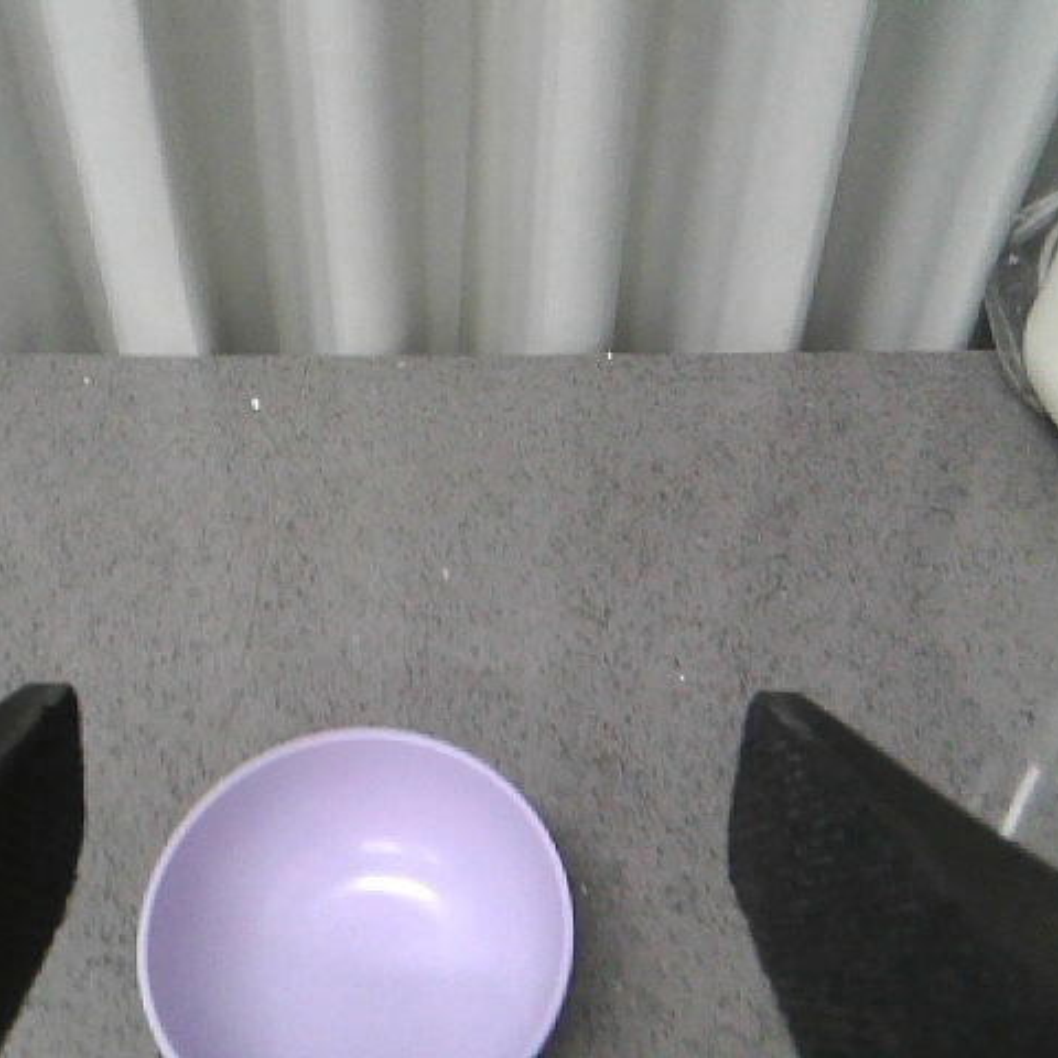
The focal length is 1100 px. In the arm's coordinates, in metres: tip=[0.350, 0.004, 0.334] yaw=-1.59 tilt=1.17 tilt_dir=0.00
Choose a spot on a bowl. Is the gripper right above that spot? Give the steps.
Bowl: pixel (358, 898)
Where the gripper would land: below the picture
Offset right in the picture ≈ -0.029 m
Offset up in the picture ≈ 0.116 m
Picture right, in the arm's axes = (cos(yaw), sin(yaw)) = (cos(-1.59), sin(-1.59)) = (-0.019, -1.000)
Picture up, in the arm's axes = (-sin(yaw), cos(yaw)) = (1.000, -0.019)
Move = offset right × picture right + offset up × picture up = -0.029 × (-0.019, -1.000) + 0.116 × (1.000, -0.019) = (0.117, 0.027) m
Goal = tip + move = (0.350, 0.004) + (0.117, 0.027) = (0.467, 0.031) m
Length of the move = √(0.117² + 0.027²) = 0.120 m
Lined up (within 0.02 m)? 0.120 ≥ 0.02, so no
